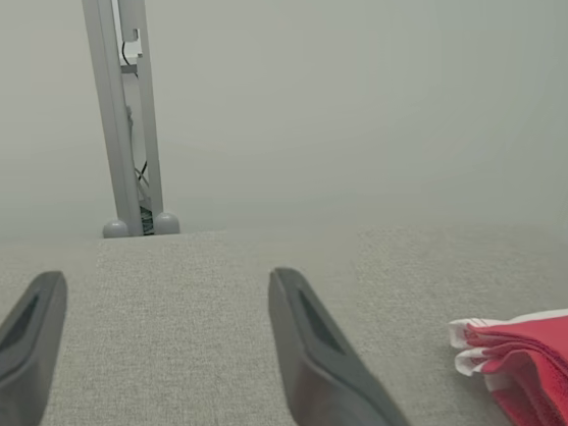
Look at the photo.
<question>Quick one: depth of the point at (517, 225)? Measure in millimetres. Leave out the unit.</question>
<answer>509</answer>
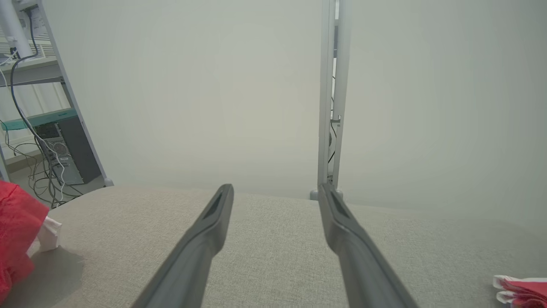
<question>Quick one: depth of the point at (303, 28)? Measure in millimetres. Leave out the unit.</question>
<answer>573</answer>
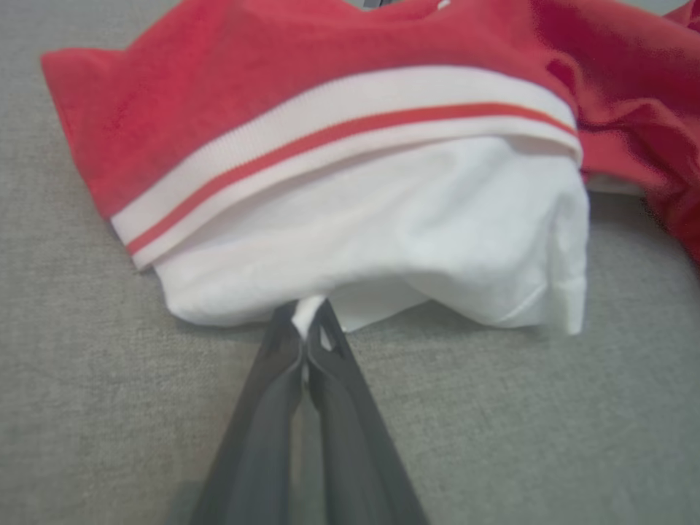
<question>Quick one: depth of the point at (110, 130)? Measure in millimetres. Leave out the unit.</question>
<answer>90</answer>
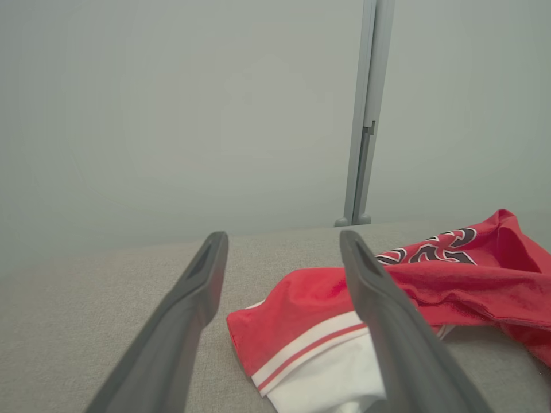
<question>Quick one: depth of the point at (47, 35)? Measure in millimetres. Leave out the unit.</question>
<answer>526</answer>
